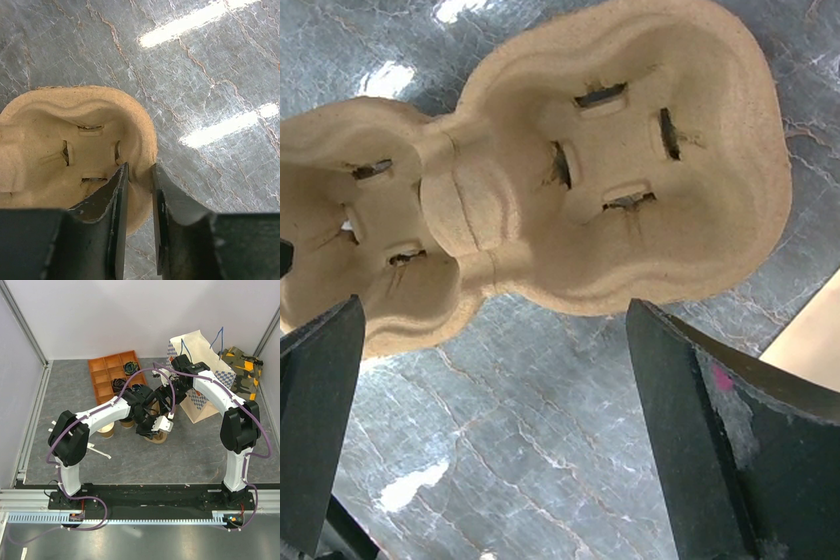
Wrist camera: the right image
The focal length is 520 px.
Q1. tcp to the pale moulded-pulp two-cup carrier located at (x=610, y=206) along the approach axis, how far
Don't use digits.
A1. Seventy-eight millimetres.

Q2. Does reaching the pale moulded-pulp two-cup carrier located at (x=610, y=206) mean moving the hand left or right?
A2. Right.

